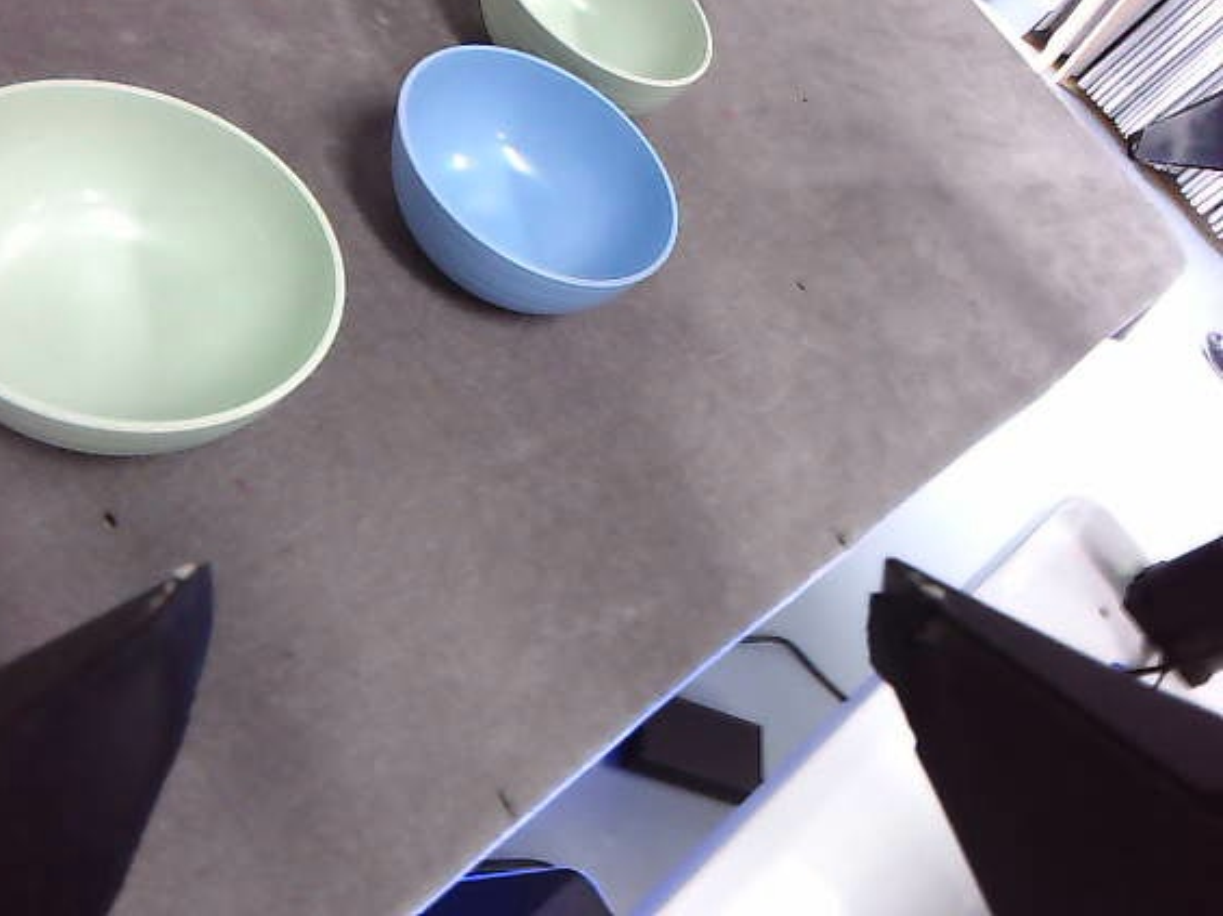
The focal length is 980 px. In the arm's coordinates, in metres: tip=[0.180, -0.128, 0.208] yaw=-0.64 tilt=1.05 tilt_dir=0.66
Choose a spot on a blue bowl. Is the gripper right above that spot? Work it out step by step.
Blue bowl: pixel (537, 195)
Where the gripper would land: (241, 879)
Error right in the picture ≈ 0.090 m
Error up in the picture ≈ 0.321 m
Picture right, in the arm's axes = (cos(yaw), sin(yaw)) = (cos(-0.64), sin(-0.64)) = (0.802, -0.597)
Picture up, in the arm's axes = (-sin(yaw), cos(yaw)) = (0.597, 0.802)
Move = error right · picture right + error up · picture up = 0.090 · (0.802, -0.597) + 0.321 · (0.597, 0.802) = (0.264, 0.204) m
New position = tip + move = (0.180, -0.128) + (0.264, 0.204) = (0.444, 0.076) m
Distance to move = √(0.264² + 0.204²) = 0.334 m
Lined up (within 0.02 m)? 0.334 ≥ 0.02, so no
